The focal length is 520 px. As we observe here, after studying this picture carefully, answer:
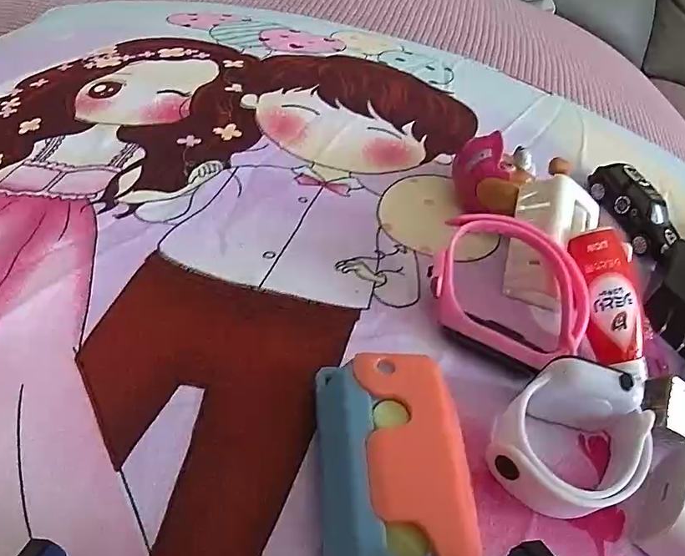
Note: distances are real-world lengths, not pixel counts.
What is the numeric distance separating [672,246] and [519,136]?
12.2 cm

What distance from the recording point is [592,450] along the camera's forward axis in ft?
0.536

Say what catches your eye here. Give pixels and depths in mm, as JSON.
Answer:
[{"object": "orange-and-blue toy", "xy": [398, 475], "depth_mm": 123}]

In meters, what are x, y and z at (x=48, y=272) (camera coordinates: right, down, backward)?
(-0.107, -0.007, -0.168)

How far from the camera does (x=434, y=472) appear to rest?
0.125 m

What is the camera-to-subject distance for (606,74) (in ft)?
1.776

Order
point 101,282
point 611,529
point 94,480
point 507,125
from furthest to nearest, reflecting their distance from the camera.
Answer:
1. point 507,125
2. point 101,282
3. point 611,529
4. point 94,480

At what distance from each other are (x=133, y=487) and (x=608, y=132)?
0.422 meters

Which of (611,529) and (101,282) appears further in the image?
(101,282)

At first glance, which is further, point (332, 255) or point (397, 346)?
point (332, 255)

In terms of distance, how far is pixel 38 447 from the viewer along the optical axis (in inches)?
4.84

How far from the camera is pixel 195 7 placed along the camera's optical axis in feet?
1.334

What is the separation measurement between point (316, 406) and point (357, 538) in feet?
0.158

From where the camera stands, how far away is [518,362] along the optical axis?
174 millimetres

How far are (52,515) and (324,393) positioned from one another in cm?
8.6

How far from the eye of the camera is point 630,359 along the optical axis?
17.4 centimetres

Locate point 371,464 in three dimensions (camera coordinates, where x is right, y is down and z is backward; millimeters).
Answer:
(8, 47, -125)

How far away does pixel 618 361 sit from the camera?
0.177 meters
